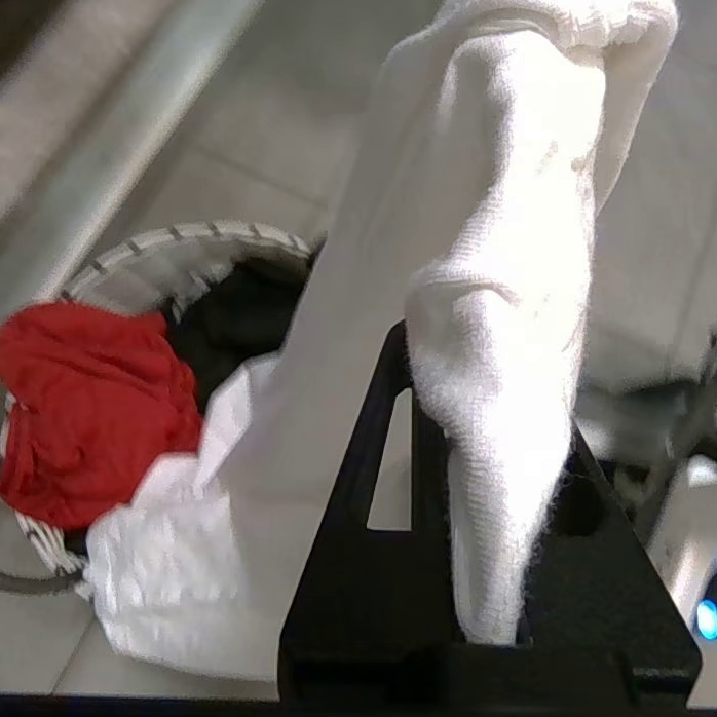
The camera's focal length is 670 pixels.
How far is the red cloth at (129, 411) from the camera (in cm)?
59.2
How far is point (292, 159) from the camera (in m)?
1.086
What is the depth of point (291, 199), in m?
1.065
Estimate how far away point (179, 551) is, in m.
0.535
